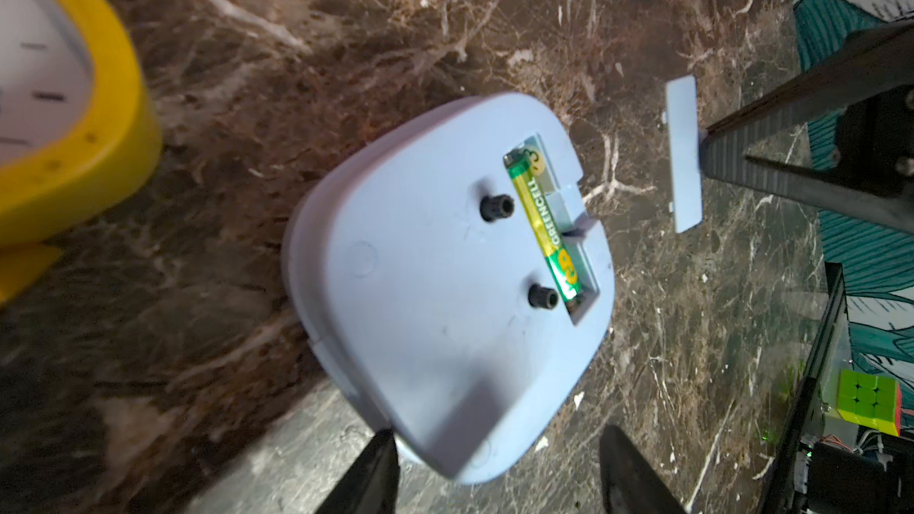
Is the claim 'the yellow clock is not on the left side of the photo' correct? no
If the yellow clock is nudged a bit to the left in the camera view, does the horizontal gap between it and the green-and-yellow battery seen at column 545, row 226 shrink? no
